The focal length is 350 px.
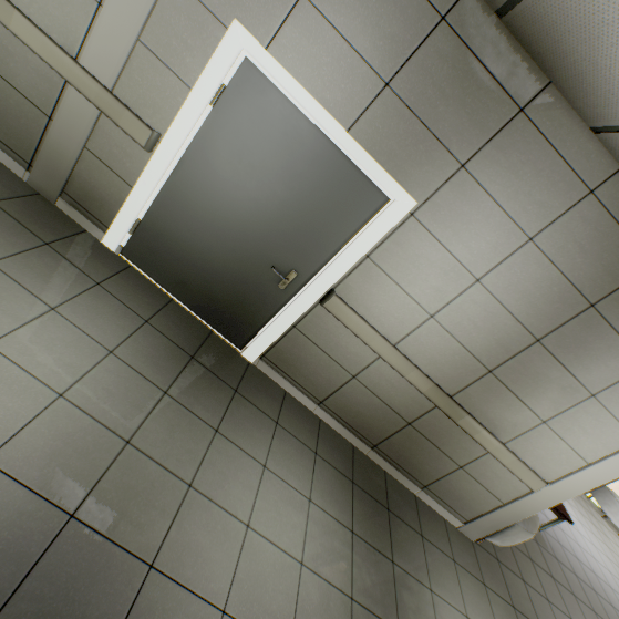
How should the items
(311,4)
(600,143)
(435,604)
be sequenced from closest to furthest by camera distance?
(311,4), (600,143), (435,604)

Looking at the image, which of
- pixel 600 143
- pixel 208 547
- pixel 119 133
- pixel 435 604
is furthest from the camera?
pixel 435 604

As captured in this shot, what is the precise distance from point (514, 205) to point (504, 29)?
3.80ft

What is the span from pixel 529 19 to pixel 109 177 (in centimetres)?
323

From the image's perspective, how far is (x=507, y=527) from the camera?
4.24 m

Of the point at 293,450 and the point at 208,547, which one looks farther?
the point at 293,450

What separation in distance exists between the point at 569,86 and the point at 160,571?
3763 mm

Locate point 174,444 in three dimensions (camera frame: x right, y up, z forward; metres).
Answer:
(-0.95, -0.95, 2.46)

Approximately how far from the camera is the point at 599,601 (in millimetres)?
5895

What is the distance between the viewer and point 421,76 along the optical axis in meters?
2.50

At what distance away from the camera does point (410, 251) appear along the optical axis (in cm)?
303

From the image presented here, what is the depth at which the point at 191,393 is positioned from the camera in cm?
286

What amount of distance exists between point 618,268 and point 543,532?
216 inches

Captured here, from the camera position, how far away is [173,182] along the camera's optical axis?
298 centimetres

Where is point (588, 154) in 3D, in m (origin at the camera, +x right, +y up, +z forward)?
(1.98, 1.11, 2.59)

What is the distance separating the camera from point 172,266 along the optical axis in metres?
3.32

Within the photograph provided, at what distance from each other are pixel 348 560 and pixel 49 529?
2175 mm

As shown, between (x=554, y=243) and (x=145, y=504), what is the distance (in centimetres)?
345

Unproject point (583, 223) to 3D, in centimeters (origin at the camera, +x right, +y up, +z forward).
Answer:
(209, 66, 278)

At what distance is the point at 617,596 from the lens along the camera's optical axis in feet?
21.8

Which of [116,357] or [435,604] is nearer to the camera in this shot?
[116,357]

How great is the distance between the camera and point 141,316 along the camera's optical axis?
9.95ft

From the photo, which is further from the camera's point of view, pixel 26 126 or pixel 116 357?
pixel 26 126
